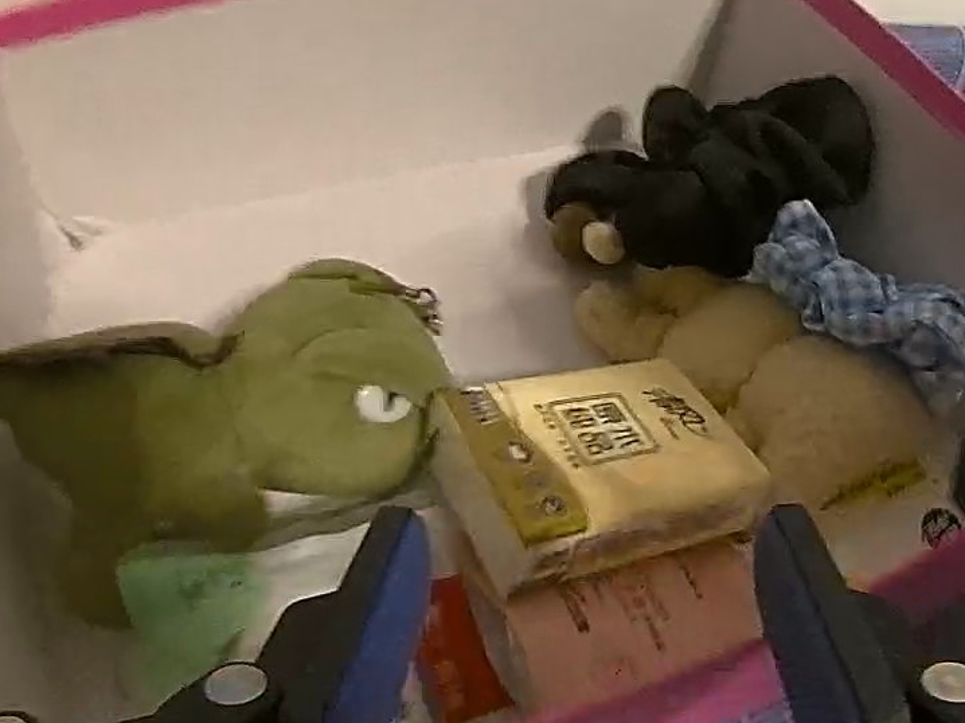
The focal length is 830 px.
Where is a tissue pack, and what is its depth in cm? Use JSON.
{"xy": [602, 464], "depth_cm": 19.3}
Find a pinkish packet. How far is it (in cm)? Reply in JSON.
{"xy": [636, 625], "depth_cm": 18.6}
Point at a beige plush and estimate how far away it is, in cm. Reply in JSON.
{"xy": [790, 362], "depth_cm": 22.7}
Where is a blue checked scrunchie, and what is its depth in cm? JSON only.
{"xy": [872, 311], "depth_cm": 22.2}
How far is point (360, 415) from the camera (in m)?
0.194
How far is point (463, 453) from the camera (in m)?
0.190
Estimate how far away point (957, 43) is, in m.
0.409
